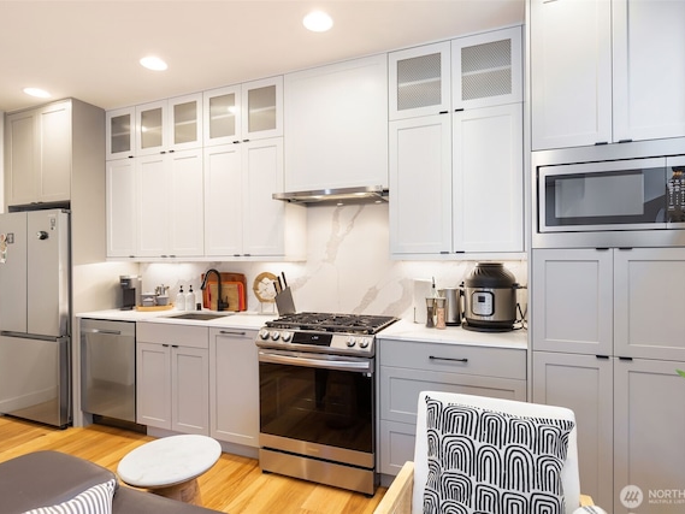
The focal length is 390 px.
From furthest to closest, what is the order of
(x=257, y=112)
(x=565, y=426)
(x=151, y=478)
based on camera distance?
(x=257, y=112)
(x=151, y=478)
(x=565, y=426)

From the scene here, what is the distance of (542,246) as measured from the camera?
1.92 m

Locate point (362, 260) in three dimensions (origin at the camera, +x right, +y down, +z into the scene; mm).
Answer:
(157, 28, 2950)

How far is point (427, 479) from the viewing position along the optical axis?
4.32 feet

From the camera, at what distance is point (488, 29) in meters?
2.29

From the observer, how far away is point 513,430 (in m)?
1.22

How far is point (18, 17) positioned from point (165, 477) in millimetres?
2519

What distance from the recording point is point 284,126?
2822 mm

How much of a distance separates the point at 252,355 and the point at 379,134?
1.70 metres

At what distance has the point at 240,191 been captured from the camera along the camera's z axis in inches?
117

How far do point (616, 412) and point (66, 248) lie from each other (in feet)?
12.7

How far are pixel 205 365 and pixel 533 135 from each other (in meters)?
2.51

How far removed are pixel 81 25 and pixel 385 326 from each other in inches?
98.9

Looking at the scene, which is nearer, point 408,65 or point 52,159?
point 408,65

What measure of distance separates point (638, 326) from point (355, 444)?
1568 millimetres

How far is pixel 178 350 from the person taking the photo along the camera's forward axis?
9.32 feet

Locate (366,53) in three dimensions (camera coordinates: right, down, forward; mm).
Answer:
(161, -1350, 2573)

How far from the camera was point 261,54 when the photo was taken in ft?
8.44

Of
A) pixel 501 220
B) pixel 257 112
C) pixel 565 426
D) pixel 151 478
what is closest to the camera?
pixel 565 426

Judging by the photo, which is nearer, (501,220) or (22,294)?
(501,220)

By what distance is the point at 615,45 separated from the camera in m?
1.78

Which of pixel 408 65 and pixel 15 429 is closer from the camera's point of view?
pixel 408 65

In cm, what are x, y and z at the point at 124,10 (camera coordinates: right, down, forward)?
(-116, -132, 208)
